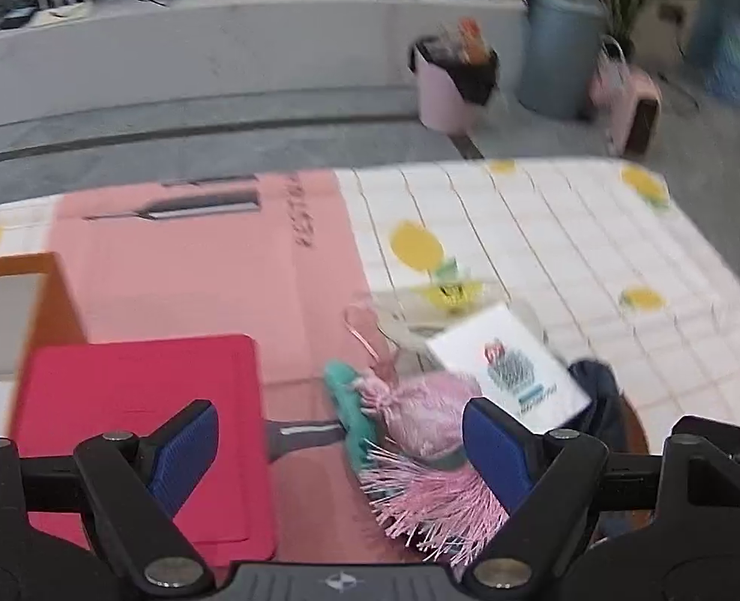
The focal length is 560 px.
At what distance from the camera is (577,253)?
48.4 centimetres

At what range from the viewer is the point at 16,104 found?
4.459 feet

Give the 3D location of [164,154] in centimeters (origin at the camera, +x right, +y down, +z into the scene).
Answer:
(-51.2, -36.2, 130.2)

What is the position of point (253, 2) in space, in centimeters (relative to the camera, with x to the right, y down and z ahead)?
(-31.5, -82.4, 137.2)

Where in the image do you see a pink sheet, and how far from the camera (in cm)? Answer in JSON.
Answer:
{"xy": [203, 264], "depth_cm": 43.1}

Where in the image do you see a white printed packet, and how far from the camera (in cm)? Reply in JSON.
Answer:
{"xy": [510, 372], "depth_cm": 33.8}

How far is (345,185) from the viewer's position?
1.695 ft

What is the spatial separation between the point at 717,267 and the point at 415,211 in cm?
30.8

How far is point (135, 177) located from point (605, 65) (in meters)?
1.45

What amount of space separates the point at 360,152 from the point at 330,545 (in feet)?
3.88

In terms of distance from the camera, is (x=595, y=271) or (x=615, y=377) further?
(x=595, y=271)

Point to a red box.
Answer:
(147, 414)

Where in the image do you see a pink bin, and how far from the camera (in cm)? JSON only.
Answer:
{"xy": [450, 91], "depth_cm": 136.4}

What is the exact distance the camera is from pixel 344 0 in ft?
4.70

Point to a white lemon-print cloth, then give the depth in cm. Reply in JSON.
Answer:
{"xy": [563, 241], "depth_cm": 49.4}

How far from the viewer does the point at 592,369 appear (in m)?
0.35

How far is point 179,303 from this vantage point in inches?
15.77

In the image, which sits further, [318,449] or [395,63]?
[395,63]

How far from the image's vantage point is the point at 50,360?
0.711 ft

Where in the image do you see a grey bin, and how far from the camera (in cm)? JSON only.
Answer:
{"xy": [559, 50], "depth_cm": 148.4}

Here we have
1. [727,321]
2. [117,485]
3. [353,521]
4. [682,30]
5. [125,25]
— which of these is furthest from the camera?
[682,30]

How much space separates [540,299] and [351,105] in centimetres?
125.2

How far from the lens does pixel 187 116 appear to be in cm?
144.9
